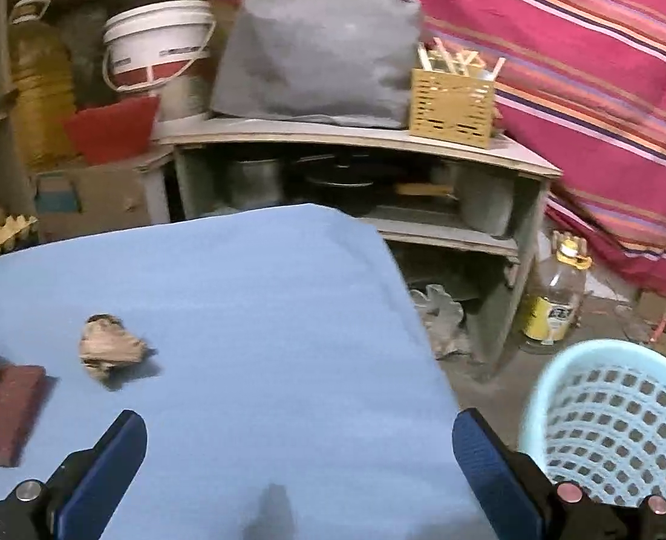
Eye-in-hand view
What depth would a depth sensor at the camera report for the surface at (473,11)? 760 millimeters
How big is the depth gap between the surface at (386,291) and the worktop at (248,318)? 44 millimeters
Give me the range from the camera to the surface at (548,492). 63 millimeters
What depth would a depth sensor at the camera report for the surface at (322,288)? 325 millimeters
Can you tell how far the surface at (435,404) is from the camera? 216 millimeters
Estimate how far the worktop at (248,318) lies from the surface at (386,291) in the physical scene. 123 millimeters
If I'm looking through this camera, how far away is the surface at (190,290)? 317 millimeters
